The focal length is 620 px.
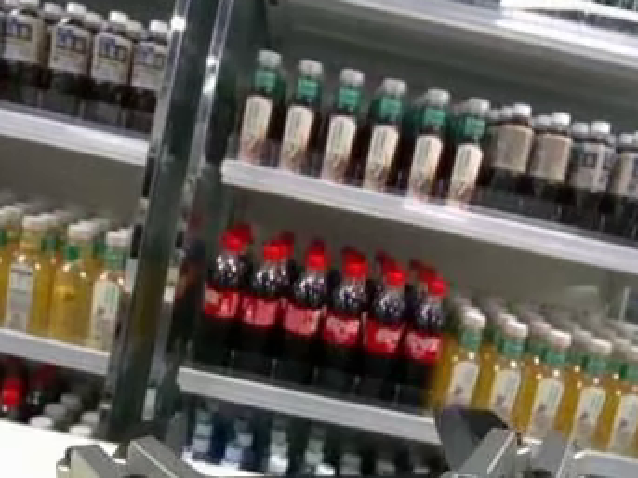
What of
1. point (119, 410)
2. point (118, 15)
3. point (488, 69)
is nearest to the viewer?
point (119, 410)

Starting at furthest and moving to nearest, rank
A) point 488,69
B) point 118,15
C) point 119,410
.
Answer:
1. point 488,69
2. point 118,15
3. point 119,410

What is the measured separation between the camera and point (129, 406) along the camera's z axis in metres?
0.941

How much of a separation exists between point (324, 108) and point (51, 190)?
2.093 feet

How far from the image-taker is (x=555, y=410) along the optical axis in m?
1.054

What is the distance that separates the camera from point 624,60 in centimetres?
103.6

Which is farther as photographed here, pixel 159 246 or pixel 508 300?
pixel 508 300

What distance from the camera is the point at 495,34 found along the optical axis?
1.028 metres

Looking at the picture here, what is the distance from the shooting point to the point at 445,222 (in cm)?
103.7

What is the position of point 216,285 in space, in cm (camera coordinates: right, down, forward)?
(-17.2, 7.9, 102.9)

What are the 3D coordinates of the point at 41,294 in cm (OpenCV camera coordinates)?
(-47.4, 9.6, 103.4)

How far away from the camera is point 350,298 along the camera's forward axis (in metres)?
1.050

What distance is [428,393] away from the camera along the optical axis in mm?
1069

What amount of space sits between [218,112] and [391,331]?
456 millimetres

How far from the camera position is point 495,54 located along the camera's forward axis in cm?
112.9

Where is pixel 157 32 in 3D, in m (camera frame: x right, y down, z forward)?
(-0.274, -0.346, 1.060)

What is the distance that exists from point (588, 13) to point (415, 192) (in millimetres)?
411

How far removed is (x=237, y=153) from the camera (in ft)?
3.451

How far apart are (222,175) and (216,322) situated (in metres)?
0.246

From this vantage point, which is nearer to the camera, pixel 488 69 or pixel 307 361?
pixel 307 361

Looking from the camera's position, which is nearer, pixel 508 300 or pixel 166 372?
pixel 166 372

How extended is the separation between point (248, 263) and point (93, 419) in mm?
407

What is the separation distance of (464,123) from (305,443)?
0.659 metres
